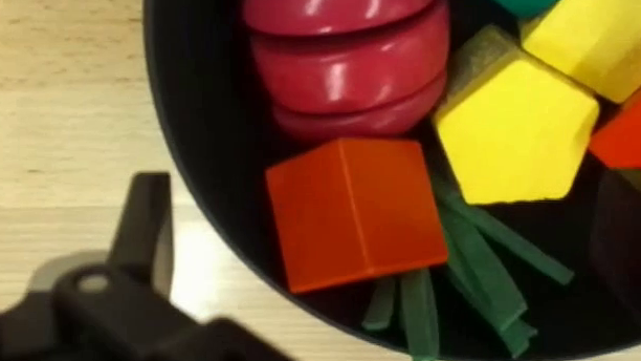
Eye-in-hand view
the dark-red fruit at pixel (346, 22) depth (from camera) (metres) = 0.183
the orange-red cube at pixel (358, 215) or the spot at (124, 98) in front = orange-red cube at pixel (358, 215)
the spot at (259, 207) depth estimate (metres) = 0.205
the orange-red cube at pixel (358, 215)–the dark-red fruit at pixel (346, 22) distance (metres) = 0.047
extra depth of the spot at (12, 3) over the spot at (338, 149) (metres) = 0.037
